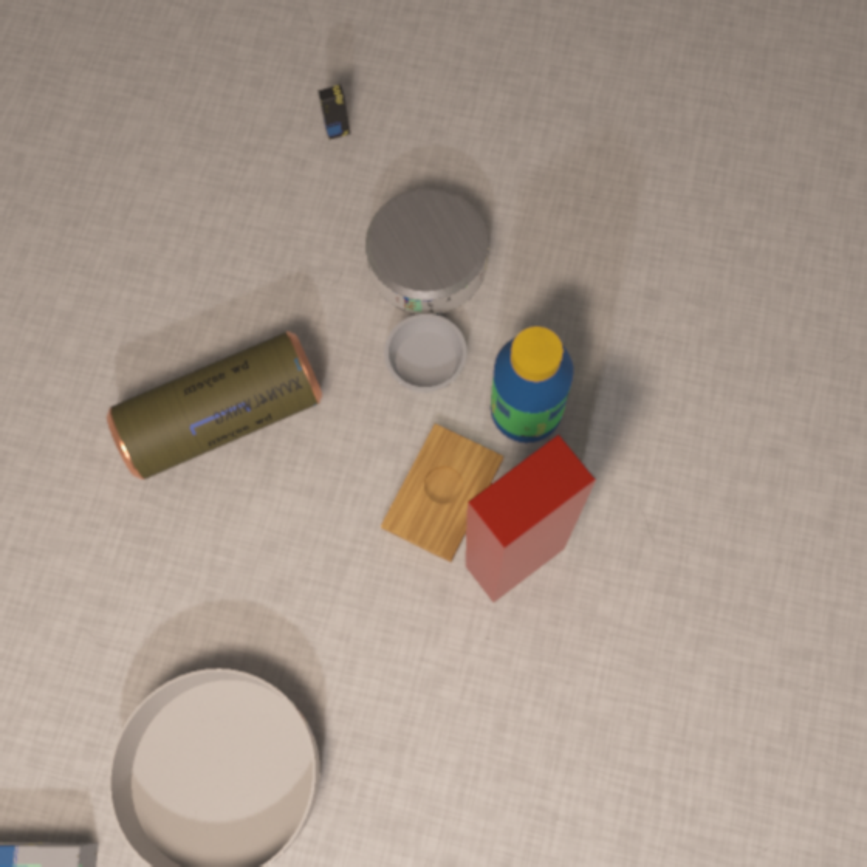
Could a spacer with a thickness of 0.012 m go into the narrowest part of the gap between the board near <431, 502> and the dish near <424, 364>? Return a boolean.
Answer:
True
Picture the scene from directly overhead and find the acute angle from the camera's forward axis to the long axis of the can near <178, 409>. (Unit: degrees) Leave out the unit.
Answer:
69
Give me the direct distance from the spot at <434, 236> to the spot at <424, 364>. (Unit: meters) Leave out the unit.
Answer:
0.088
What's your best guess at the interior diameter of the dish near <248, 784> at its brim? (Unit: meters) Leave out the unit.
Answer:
0.119
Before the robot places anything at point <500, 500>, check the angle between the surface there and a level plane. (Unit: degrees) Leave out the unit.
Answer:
0
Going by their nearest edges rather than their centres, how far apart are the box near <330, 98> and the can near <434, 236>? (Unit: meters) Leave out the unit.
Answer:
0.077
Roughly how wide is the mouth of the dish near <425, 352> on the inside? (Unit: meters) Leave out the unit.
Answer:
0.051
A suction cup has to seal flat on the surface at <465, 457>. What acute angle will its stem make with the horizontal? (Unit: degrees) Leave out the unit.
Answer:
90
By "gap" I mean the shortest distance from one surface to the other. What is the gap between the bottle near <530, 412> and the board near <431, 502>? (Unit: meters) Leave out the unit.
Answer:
0.015
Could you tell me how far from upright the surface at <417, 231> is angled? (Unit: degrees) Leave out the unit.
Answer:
90
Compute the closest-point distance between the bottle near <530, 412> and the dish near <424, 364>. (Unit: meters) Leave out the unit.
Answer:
0.024
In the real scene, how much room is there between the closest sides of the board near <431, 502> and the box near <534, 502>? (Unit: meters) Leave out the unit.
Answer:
0.009
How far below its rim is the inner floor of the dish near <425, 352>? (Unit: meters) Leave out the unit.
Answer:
0.015
